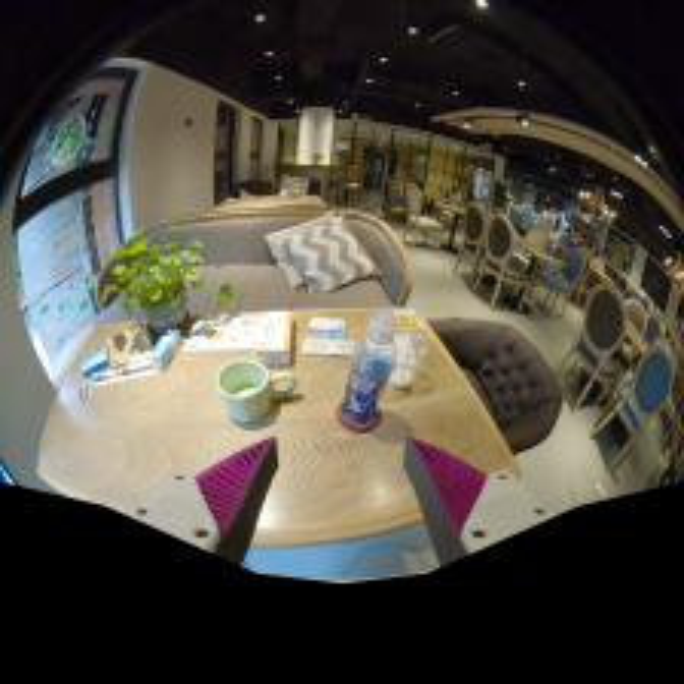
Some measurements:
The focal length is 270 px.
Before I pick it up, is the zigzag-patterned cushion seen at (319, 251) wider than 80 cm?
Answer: No
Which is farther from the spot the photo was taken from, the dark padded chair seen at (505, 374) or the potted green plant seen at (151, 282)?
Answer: The dark padded chair is further.
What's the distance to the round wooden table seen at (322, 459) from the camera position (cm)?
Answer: Roughly 43.3 cm from the viewpoint.
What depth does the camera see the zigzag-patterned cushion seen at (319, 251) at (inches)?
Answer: That's 53.8 in.
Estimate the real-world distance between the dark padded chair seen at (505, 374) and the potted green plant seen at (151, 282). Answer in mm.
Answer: Roughly 1205 mm in a straight line.
